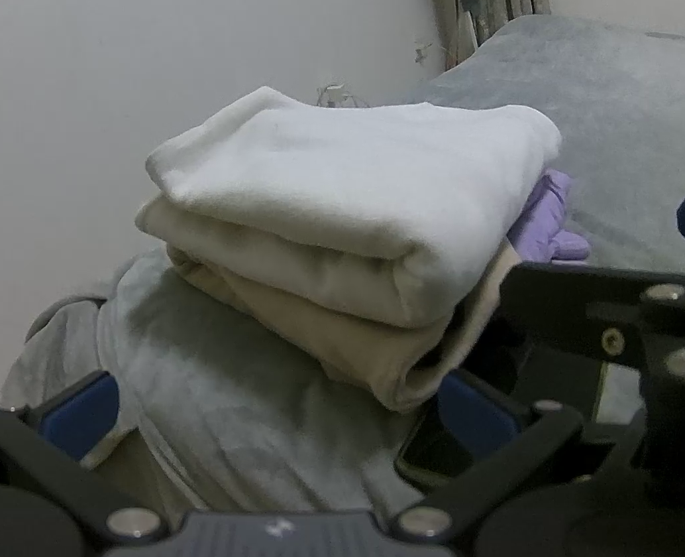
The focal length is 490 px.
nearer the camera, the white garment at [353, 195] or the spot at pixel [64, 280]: The white garment at [353, 195].
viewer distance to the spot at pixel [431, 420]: 23.4 centimeters.
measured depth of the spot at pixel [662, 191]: 41.9 centimeters.
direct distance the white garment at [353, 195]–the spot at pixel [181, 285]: 16.6 centimeters.
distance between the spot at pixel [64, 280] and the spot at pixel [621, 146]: 104.5 centimeters.
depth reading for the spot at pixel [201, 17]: 112.4 centimeters.
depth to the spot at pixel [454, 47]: 247.0 centimeters.
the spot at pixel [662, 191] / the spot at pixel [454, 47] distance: 238.7 centimeters.
